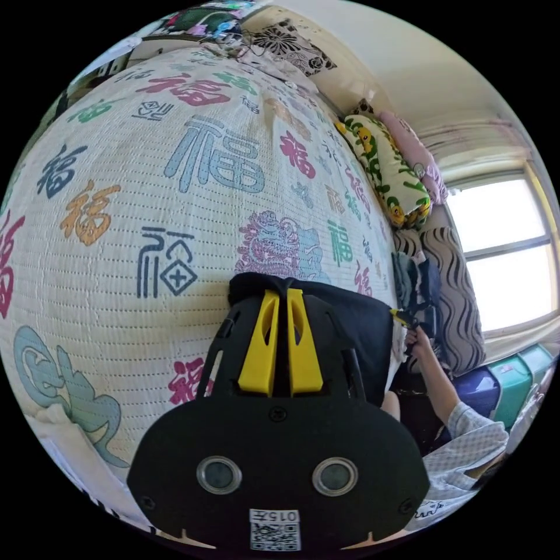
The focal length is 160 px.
Operator: Quick one: depth of the spot at (171, 341)? Write numbers in words.
Robot: thirteen centimetres
Operator: Depth of the spot at (298, 182) from the viewer? Write numbers in words.
Robot: thirty centimetres
Operator: For the log: distance between the spot at (374, 269) and the spot at (217, 162)? Write numbers in words.
Robot: fifty-six centimetres
Operator: Which of the spot at (217, 162) and the spot at (391, 261) is the camera farther from?
Robot: the spot at (391, 261)
